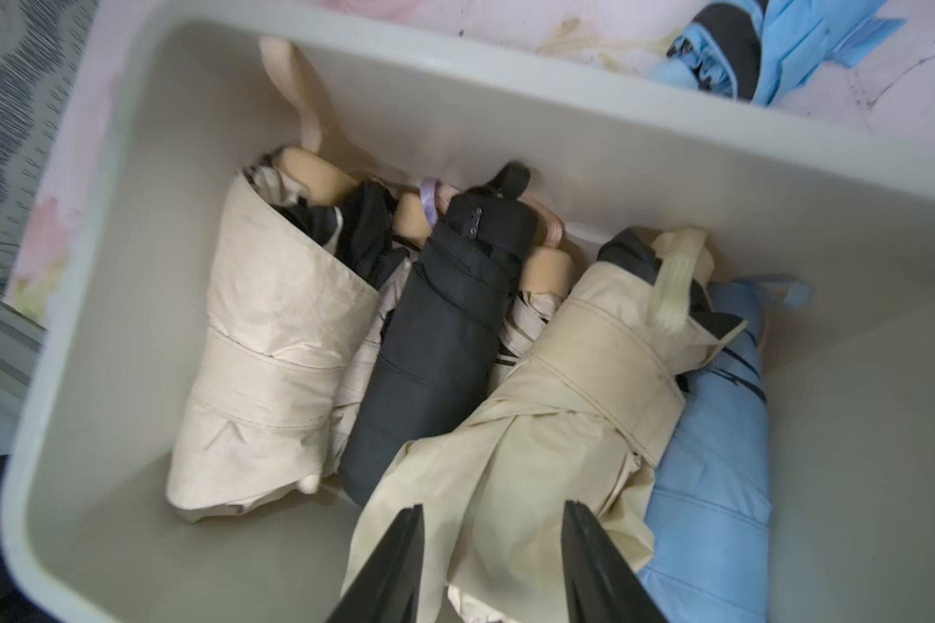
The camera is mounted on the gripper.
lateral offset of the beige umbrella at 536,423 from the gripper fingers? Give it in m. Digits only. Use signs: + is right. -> 0.016
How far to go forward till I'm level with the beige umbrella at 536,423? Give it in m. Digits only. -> 0.036
